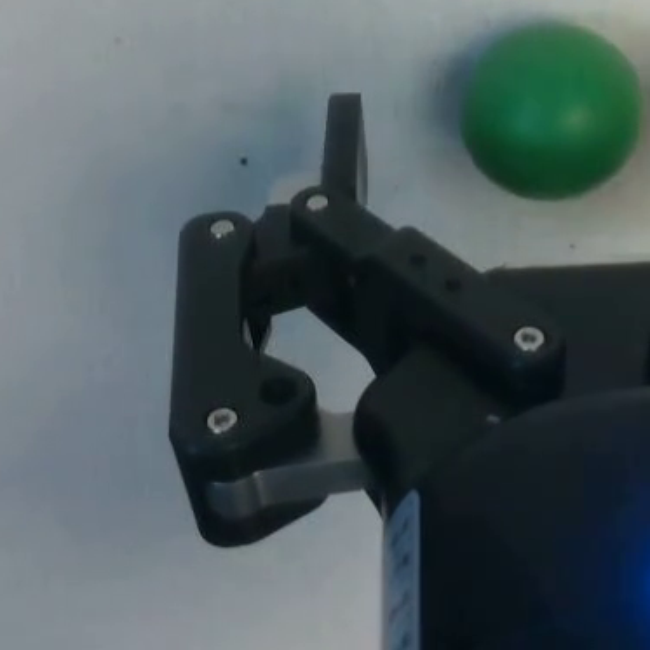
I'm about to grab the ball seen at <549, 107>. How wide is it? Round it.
4 centimetres
